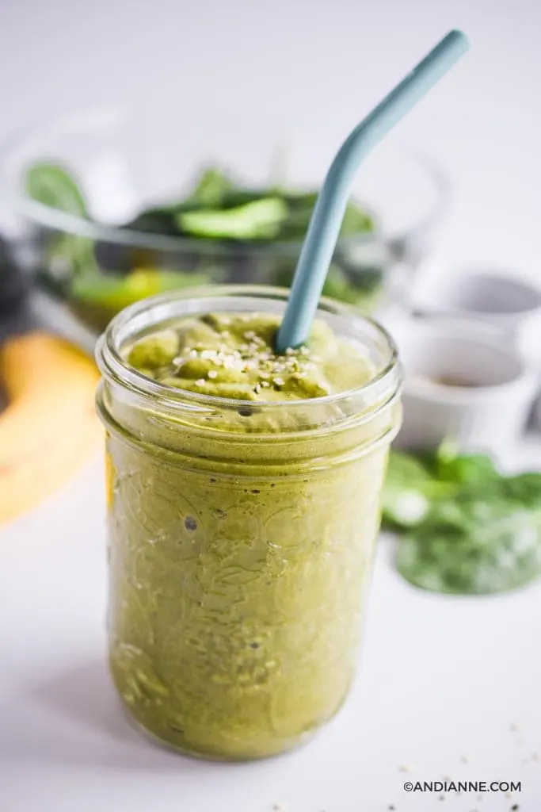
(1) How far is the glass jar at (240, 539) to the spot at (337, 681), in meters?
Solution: around 0.068 meters
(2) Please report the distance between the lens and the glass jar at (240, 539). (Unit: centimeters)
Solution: around 37.6 centimeters
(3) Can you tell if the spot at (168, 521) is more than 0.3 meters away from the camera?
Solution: yes
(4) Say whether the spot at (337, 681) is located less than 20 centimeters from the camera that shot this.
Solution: no
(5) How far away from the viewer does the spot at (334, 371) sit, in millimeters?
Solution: around 398 millimeters
